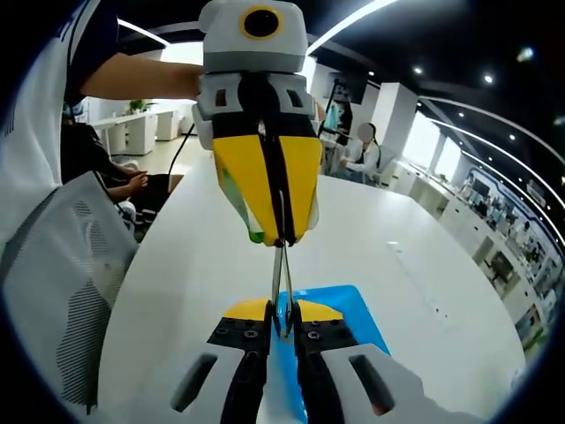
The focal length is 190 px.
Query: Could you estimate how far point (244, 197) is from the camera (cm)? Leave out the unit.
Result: 8
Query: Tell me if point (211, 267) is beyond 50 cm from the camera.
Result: No
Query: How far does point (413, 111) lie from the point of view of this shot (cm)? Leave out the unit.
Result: 299
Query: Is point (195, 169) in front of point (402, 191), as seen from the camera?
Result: Yes
